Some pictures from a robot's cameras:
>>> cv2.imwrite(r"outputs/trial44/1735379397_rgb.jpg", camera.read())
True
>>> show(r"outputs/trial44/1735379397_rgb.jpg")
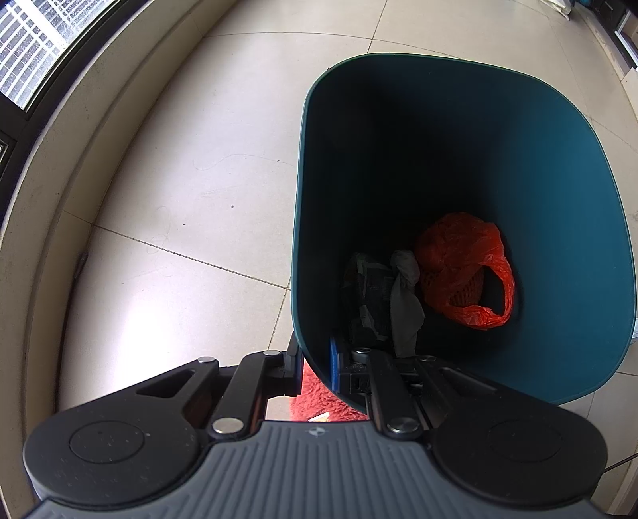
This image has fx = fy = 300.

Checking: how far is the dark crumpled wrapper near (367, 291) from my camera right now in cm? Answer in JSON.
{"result_cm": 34.1}
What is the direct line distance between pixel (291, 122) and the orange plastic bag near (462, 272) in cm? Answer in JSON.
{"result_cm": 38.6}
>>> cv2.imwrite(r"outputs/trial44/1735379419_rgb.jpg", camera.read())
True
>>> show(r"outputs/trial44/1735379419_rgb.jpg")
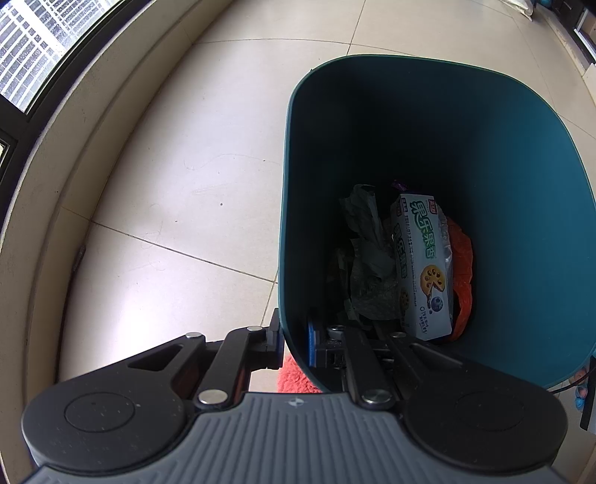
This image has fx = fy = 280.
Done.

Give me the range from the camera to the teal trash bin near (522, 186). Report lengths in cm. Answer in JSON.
{"result_cm": 19.1}
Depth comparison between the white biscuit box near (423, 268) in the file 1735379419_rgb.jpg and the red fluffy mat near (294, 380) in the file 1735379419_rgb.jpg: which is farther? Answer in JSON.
{"result": "red fluffy mat"}
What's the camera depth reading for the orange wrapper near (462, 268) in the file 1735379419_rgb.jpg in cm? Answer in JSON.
{"result_cm": 29.7}
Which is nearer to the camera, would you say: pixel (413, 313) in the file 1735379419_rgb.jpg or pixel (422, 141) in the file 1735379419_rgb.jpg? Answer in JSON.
{"result": "pixel (422, 141) in the file 1735379419_rgb.jpg"}
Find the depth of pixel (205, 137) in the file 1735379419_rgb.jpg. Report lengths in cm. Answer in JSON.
{"result_cm": 50.9}
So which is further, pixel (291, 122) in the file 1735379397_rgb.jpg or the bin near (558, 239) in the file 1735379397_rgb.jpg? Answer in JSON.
{"result": "pixel (291, 122) in the file 1735379397_rgb.jpg"}
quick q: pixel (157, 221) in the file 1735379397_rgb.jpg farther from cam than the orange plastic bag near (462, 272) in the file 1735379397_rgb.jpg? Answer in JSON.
{"result": true}
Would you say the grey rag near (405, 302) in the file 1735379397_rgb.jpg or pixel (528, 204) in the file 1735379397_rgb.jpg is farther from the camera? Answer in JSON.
{"result": "grey rag near (405, 302) in the file 1735379397_rgb.jpg"}
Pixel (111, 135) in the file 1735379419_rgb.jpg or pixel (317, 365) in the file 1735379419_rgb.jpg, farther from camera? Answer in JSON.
{"result": "pixel (111, 135) in the file 1735379419_rgb.jpg"}
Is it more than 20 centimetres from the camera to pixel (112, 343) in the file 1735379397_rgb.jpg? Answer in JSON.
{"result": true}
